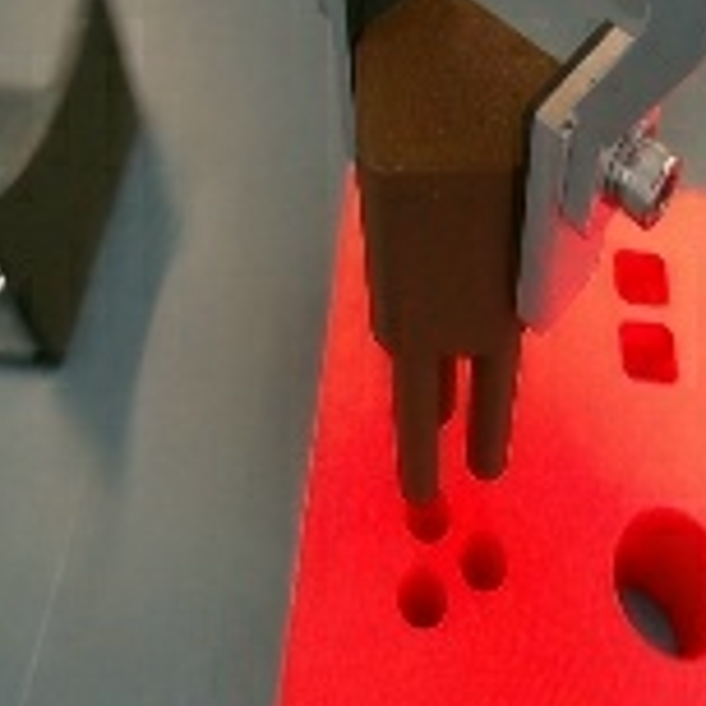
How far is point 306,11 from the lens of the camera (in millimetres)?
402

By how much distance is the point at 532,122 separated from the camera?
11.3cm

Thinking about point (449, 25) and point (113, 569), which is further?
point (113, 569)

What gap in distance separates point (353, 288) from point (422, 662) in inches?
4.01

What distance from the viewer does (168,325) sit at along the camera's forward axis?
1.037ft

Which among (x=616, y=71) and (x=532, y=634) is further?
(x=532, y=634)

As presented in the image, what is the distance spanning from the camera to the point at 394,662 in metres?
0.201

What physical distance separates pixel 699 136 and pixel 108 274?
11.37 inches

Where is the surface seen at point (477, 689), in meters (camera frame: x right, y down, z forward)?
(0.035, 0.070, 0.196)

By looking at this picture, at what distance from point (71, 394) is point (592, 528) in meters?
0.209

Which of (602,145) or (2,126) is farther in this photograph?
(2,126)

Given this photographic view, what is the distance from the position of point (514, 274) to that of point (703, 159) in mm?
259

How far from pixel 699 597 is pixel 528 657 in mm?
66

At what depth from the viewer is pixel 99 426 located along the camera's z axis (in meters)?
0.297

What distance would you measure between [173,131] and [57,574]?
172 millimetres

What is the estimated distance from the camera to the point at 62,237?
1.000ft

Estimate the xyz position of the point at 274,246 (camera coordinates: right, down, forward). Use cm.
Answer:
(-3.5, -3.6, 33.1)

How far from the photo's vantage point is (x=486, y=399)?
0.168 metres

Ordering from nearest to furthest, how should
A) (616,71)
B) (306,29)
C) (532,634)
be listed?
(616,71)
(532,634)
(306,29)

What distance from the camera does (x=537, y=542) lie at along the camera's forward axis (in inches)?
8.37

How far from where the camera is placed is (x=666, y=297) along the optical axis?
9.88 inches

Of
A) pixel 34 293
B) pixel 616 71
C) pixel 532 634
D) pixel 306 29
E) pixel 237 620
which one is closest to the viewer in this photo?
pixel 616 71

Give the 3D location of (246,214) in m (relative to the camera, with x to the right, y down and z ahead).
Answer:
(-0.048, -0.048, 0.340)
